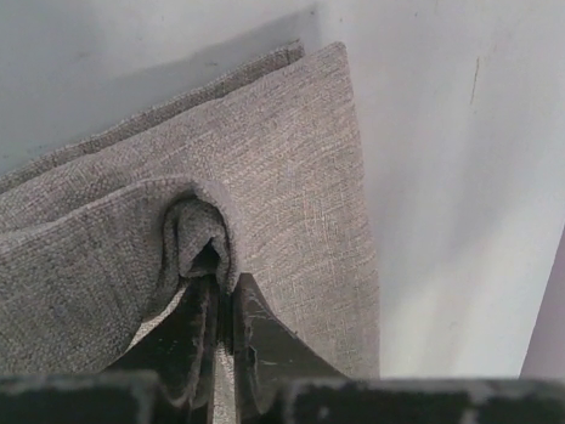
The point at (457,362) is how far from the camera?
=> ~0.420 metres
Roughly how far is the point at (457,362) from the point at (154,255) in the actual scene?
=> ~0.350 metres
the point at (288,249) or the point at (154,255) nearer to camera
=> The point at (154,255)
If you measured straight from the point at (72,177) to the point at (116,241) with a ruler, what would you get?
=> ~0.019 metres
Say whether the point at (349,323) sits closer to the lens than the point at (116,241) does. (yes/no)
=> No
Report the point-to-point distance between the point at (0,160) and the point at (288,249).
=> ~0.097 metres
